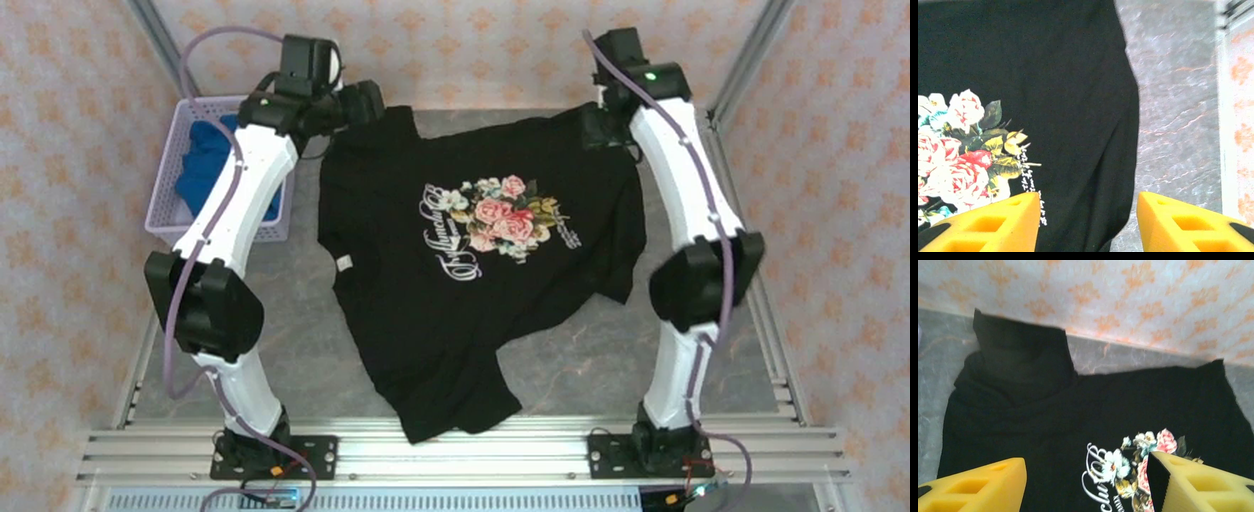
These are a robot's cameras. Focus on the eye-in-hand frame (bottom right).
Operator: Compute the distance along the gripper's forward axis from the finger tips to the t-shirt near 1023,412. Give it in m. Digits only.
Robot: 0.231
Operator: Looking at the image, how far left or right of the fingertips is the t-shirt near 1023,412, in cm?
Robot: left: 10.9
